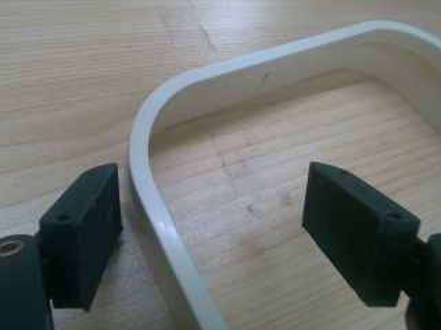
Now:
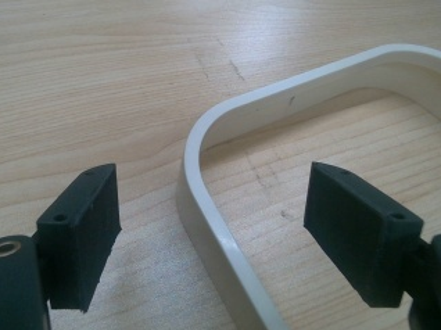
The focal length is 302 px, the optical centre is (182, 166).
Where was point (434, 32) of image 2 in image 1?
[417, 16]
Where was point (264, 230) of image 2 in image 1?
[226, 228]
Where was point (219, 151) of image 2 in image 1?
[181, 132]
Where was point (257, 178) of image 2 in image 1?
[222, 165]
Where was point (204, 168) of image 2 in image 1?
[160, 152]
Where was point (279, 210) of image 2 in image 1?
[245, 203]
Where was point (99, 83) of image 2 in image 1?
[38, 39]
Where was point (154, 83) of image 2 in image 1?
[108, 45]
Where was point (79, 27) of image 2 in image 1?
out of view
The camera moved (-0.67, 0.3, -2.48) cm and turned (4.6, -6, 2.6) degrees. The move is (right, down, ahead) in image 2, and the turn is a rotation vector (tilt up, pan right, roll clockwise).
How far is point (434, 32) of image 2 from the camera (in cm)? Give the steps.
Match in image 1: (417, 16)
Lens distortion: small
With the camera's turn undone = (417, 16) rotated by (-4.6, 6, -2.6) degrees = (454, 22)
Shift in x = 454 - 434 = 20 px
Pixels from centre = 454 - 182 = 272 px
Depth = (focal length * move right - pixels from centre * move ahead) / shift = (302 * (-0.67) - 272 * (-2.48)) / 20 = (-202.34 - (-674.56)) / 20 = 472.22 / 20 = 23.6 cm
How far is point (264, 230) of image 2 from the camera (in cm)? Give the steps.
Match in image 1: (226, 228)
Lens distortion: small
With the camera's turn undone = (226, 228) rotated by (-4.6, 6, -2.6) degrees = (264, 253)
Shift in y = 253 - 230 = 23 px
Pixels from centre = 253 - 166 = 87 px
Depth = (focal length * move down - pixels from centre * move ahead) / shift = (302 * 0.3 - 87 * (-2.48)) / 23 = (90.6 - (-215.76)) / 23 = 306.36 / 23 = 13.3 cm
